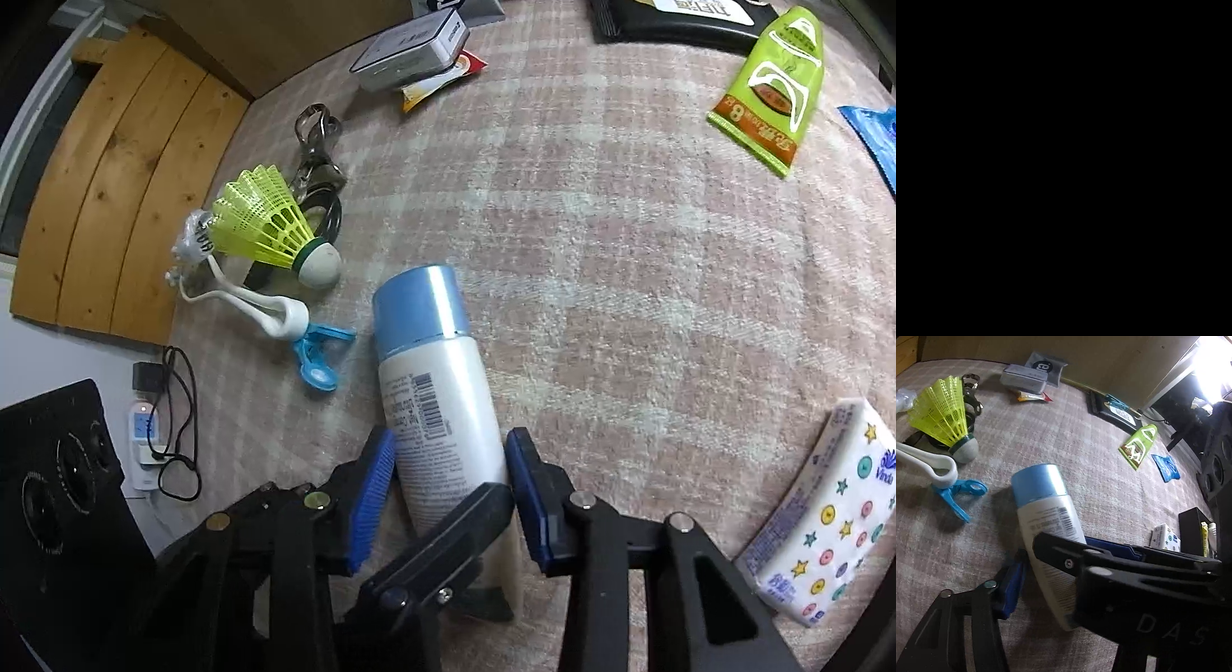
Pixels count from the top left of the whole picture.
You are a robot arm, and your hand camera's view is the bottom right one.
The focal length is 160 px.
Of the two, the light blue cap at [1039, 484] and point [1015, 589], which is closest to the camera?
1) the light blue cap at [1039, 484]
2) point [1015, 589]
2
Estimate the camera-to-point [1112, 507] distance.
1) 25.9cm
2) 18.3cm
2
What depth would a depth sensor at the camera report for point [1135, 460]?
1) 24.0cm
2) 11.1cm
1
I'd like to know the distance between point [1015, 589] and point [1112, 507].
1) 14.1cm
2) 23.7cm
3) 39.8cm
1
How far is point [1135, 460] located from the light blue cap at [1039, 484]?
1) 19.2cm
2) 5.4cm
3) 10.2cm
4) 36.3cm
1
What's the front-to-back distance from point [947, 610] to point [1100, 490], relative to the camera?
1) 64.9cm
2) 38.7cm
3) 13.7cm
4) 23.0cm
3
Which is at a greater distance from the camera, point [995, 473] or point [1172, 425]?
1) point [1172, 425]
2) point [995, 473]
1
